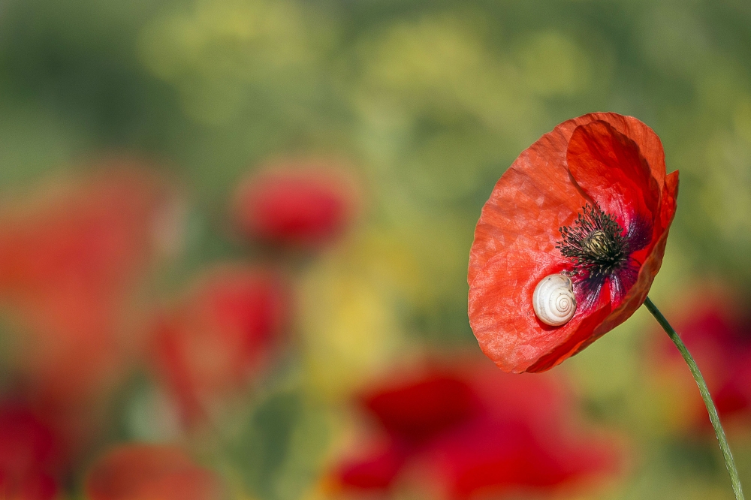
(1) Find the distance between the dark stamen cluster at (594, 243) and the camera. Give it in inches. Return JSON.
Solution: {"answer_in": 10.0}
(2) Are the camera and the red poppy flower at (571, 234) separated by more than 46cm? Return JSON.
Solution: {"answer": false}
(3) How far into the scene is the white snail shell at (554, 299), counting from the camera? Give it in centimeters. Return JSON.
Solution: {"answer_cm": 23.8}
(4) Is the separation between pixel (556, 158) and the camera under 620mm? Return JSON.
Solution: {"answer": true}
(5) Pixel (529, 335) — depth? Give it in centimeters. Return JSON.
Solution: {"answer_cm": 24.3}
